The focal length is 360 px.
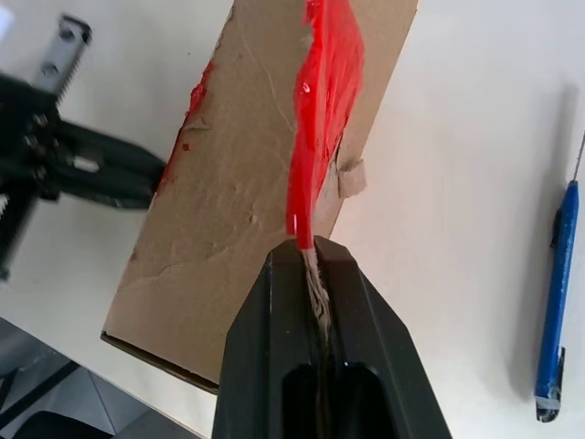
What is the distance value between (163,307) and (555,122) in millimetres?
212

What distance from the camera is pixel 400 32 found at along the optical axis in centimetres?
14.3

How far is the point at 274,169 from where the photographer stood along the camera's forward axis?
11.4 centimetres

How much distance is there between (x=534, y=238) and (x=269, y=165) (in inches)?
5.95

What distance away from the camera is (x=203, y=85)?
0.12 m

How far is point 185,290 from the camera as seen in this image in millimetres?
112

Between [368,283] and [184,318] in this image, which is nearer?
[368,283]

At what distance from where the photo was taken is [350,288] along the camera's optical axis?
0.07 metres

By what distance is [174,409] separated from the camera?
19.9cm

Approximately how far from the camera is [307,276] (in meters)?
0.07

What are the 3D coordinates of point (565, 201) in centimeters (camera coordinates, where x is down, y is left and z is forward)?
(-0.8, -13.4, 17.2)

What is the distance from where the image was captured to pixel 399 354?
0.201ft

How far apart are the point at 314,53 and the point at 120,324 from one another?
9.8 cm

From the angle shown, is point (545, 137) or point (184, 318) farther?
point (545, 137)

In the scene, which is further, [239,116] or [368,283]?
[239,116]

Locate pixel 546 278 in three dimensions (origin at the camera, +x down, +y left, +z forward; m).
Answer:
(0.030, -0.131, 0.180)

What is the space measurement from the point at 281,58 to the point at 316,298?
0.285 ft

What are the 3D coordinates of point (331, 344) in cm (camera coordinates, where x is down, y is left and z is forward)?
(2.1, -0.7, 6.1)

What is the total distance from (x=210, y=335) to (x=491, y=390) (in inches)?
5.89

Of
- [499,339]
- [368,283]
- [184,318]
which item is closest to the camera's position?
[368,283]

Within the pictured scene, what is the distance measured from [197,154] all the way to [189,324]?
5.5cm

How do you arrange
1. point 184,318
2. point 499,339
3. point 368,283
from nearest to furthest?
point 368,283, point 184,318, point 499,339

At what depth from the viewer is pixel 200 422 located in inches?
7.76
